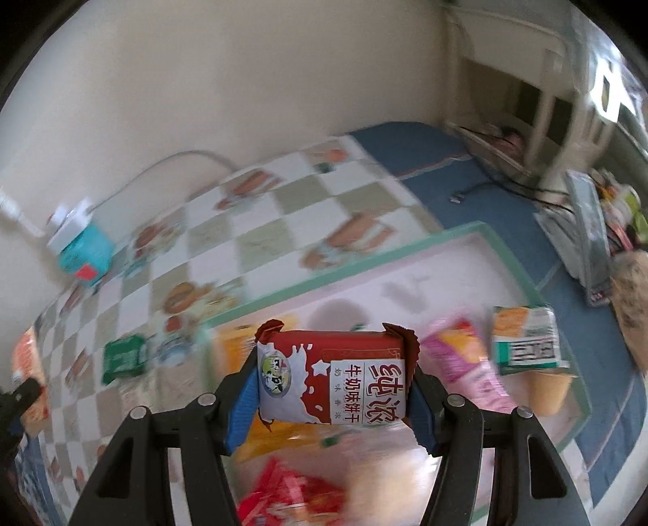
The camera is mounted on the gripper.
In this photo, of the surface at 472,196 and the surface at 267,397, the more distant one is the surface at 472,196.
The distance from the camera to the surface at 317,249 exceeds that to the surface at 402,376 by 6.7 inches.
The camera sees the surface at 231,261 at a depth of 10.6 inches.
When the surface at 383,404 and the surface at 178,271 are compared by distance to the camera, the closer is the surface at 383,404.
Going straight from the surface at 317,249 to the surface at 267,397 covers 7.3 inches.
